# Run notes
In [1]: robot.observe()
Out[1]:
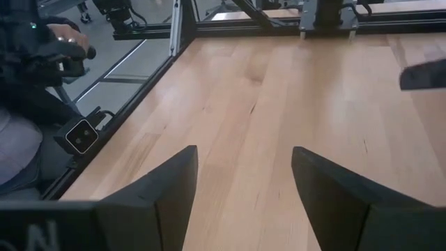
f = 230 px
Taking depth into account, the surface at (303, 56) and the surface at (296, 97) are 15.0 cm apart.
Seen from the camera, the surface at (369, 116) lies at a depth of 34.2 cm.
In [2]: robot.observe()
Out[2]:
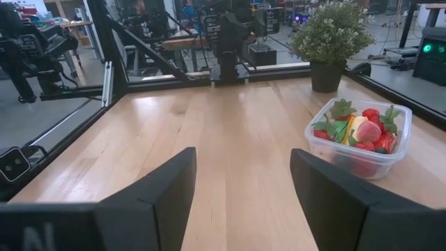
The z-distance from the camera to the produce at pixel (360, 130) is 34.2 cm.
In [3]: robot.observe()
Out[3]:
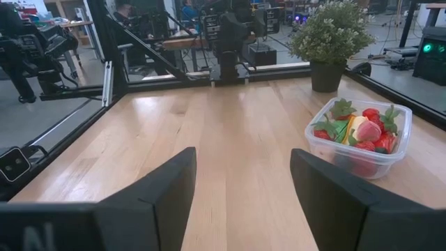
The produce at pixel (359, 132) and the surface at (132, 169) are 37.1 cm apart.
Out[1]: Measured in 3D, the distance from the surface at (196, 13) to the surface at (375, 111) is 52.2 cm.
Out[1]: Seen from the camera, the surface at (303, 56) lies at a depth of 49.6 cm.
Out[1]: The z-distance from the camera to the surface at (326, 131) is 33.3 cm.
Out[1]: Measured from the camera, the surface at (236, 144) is 34.4 cm away.
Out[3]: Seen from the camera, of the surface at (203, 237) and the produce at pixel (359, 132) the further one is the produce at pixel (359, 132).
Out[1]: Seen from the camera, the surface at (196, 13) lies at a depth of 64.5 cm.
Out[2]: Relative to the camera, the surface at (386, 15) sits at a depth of 357.3 cm.
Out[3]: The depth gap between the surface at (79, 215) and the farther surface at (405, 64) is 298.5 cm.
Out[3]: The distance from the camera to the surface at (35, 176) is 39.5 cm.
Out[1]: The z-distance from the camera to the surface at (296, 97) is 39.9 cm.
